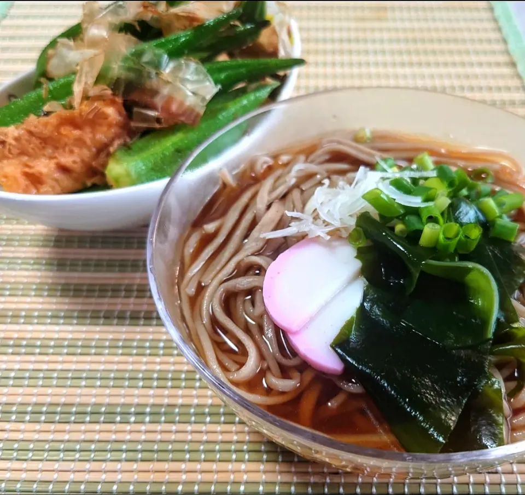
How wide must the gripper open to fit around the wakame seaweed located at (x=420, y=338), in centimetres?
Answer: I'd say 5.8 cm.
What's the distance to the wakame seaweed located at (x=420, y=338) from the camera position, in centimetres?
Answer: Roughly 26.1 cm from the viewpoint.
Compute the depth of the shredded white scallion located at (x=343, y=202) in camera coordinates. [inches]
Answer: Estimated at 11.7 in.
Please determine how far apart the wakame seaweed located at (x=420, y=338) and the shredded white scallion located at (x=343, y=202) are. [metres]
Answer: Somewhere around 0.068 m.
